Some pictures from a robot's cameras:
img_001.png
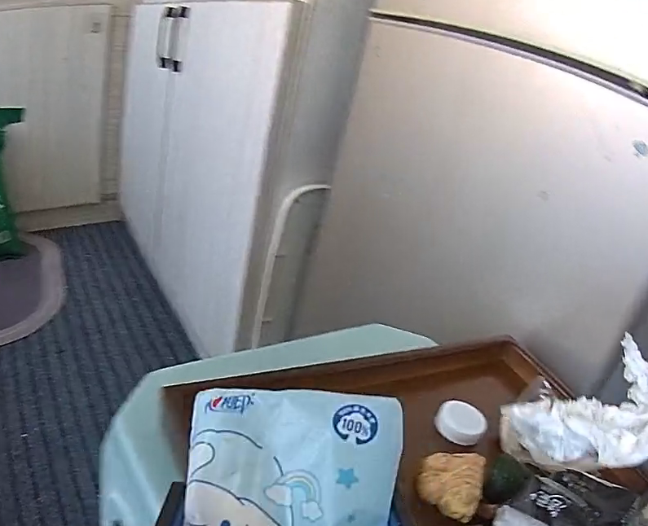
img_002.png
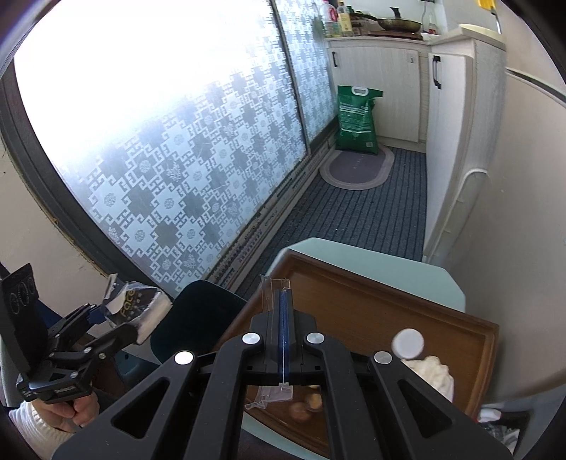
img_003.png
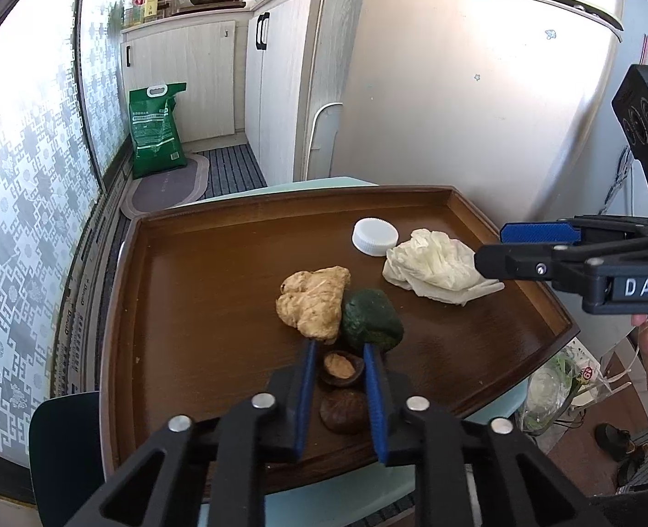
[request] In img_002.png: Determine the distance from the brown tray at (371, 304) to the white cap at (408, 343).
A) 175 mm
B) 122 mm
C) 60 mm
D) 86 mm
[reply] C
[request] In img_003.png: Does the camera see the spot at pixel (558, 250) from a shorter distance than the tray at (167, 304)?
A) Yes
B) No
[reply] A
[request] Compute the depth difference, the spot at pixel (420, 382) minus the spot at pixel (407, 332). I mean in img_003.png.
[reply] -21 mm.
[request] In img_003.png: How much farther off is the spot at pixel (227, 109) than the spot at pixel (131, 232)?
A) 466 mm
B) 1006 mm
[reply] B
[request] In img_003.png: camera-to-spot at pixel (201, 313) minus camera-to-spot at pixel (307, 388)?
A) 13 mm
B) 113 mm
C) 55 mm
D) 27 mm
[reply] C
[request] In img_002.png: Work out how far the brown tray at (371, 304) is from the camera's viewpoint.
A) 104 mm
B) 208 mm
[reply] B
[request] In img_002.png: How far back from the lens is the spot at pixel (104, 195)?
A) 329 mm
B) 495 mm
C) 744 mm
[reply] A
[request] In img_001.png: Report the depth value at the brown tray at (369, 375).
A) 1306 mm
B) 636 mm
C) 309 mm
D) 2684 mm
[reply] C
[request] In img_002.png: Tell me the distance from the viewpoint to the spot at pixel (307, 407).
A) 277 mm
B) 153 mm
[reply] B
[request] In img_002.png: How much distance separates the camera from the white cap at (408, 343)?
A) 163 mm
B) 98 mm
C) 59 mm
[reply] A
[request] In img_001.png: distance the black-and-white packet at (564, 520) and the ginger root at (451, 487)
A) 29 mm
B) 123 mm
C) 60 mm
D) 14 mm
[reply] C
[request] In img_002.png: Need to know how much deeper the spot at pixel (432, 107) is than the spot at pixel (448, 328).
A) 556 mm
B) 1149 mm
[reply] A
